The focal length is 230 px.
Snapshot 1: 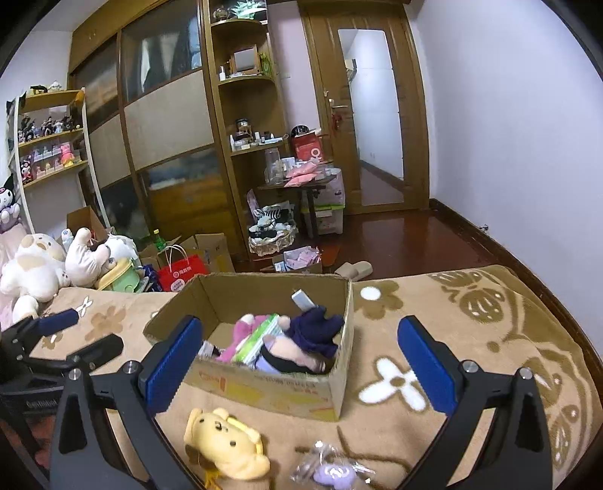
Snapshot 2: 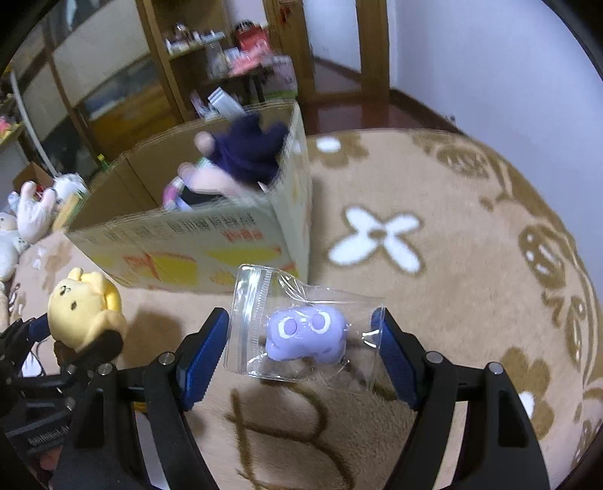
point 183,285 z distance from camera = 20.2 cm
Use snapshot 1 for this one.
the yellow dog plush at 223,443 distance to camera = 16.5 cm
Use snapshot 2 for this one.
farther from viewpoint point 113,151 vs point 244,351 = Point 113,151
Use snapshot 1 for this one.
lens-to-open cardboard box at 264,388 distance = 19.8 cm
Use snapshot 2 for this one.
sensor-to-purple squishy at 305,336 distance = 10.1 cm
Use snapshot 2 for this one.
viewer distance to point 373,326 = 10.6 cm
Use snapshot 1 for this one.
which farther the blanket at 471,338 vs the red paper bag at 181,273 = The red paper bag
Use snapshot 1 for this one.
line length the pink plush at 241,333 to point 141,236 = 174.3 cm
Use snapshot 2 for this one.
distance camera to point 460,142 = 30.5 cm
